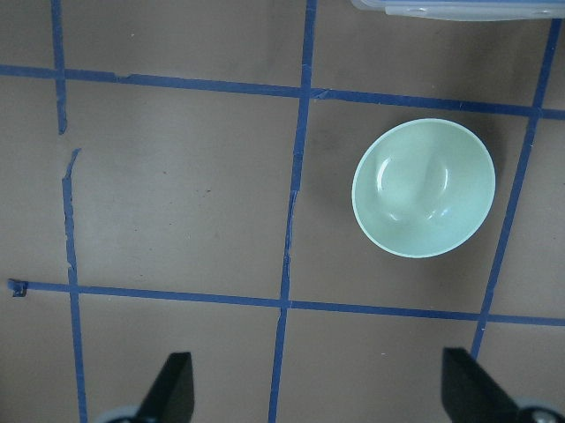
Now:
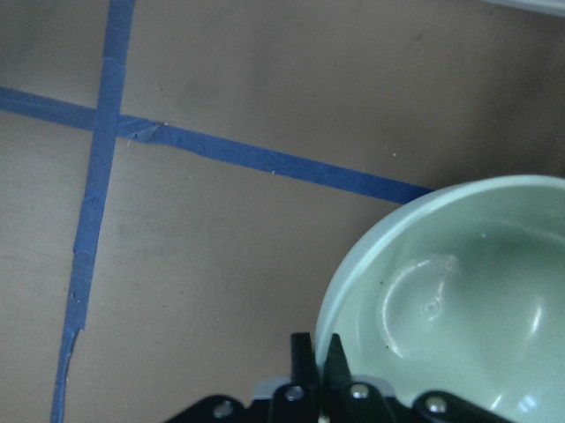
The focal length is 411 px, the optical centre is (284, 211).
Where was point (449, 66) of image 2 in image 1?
[453, 42]
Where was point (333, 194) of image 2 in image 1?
[407, 109]
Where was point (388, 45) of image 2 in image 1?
[425, 38]
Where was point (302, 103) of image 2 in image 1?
[389, 70]
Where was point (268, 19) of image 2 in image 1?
[371, 36]
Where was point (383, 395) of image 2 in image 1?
on the gripper
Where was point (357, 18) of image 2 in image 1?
[410, 29]
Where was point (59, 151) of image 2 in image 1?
[285, 109]
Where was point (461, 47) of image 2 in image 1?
[457, 33]
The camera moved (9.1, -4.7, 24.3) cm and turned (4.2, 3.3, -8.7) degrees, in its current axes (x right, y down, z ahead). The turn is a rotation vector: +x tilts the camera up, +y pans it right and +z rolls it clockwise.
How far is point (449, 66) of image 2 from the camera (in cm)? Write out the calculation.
Same point in image 1: (453, 42)
Lens distortion: small
Corrected for the turn = (453, 42) rotated by (-4.2, -3.3, 8.7) degrees = (442, 104)
Disparity in y = 104 − 66 = 38 px
Pixels from centre = 104 − 211 = -107 px
Depth = (focal length × move down − pixels from centre × move ahead) / disparity = (411 × (-4.7) − (-107) × 24.3) / 38 = (-1931.7 − (-2600.1)) / 38 = 668.4 / 38 = 17.6 cm
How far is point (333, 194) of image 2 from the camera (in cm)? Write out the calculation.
Same point in image 1: (407, 109)
Lens distortion: small
Corrected for the turn = (407, 109) rotated by (-4.2, -3.3, 8.7) degrees = (391, 159)
Disparity in x = 391 − 333 = 58 px
Pixels from centre = 391 − 284 = 107 px
Depth = (focal length × move right − pixels from centre × move ahead) / disparity = (411 × 9.1 − 107 × 24.3) / 58 = (3740.1 − 2600.1) / 58 = 1140 / 58 = 19.7 cm
